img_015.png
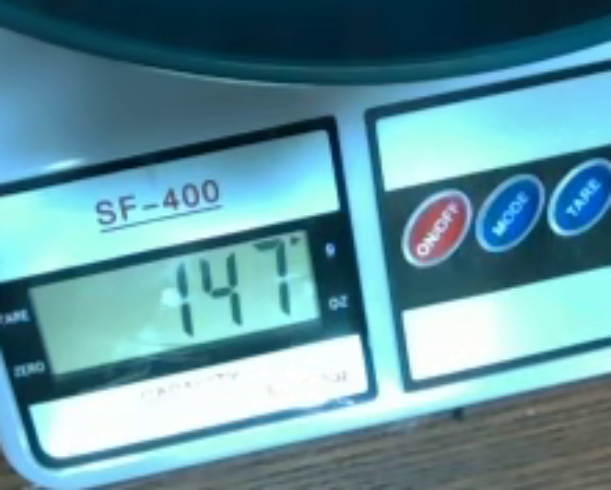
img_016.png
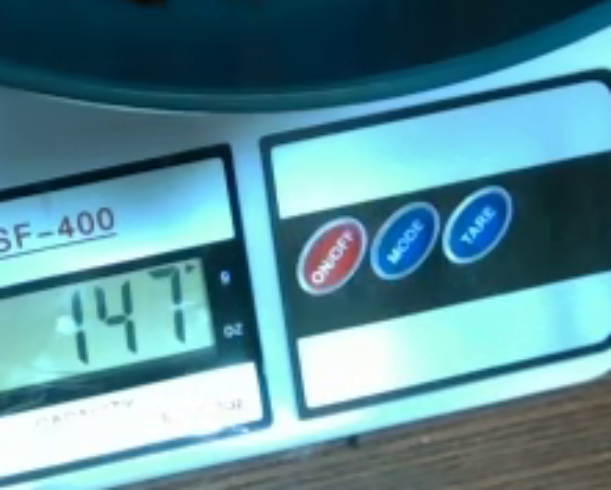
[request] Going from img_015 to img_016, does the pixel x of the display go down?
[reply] yes
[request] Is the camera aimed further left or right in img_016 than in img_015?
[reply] right
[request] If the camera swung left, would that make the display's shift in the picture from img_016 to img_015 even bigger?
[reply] yes
